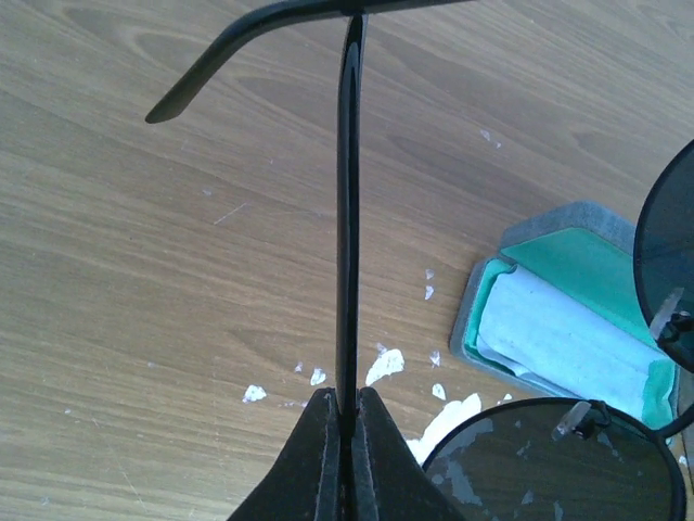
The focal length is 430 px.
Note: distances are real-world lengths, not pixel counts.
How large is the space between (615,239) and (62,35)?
300 mm

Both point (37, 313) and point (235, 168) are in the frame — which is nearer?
point (37, 313)

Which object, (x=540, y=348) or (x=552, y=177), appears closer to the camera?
(x=540, y=348)

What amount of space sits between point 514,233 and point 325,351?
0.415 feet

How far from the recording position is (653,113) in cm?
36.0

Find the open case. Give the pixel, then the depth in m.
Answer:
(468, 320), 0.252 m

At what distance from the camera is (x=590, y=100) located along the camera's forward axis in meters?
0.339

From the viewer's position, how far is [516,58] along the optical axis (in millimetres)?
324

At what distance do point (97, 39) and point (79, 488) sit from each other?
226mm

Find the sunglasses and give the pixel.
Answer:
(553, 461)

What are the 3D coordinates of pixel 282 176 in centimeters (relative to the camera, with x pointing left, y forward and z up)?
(3.6, 24.5, 5.1)

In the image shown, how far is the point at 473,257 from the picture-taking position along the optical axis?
0.895 feet

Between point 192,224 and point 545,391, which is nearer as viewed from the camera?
point 192,224

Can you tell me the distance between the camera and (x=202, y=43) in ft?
0.811

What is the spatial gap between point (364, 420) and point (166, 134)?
0.209 metres

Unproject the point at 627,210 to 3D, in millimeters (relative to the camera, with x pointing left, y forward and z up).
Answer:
(-218, 326, 43)

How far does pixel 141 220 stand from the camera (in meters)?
0.216

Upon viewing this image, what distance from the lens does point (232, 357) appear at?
21.6 centimetres

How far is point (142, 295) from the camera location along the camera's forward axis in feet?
0.686
